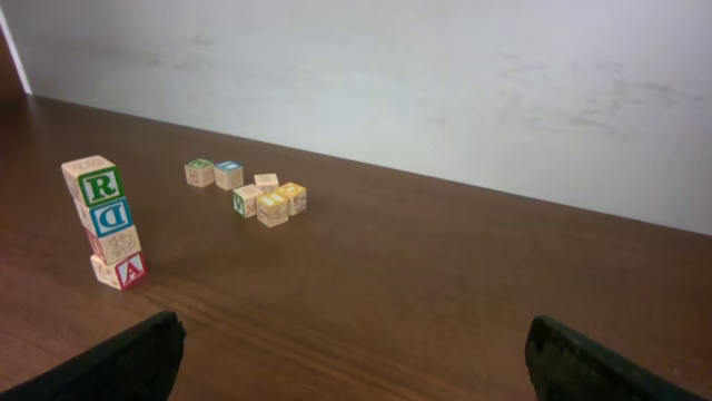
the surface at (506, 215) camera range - 20.4 in
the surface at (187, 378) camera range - 10.4 in
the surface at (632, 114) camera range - 19.0 in
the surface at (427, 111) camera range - 22.7 in
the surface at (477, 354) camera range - 11.9 in
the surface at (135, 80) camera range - 29.3 in
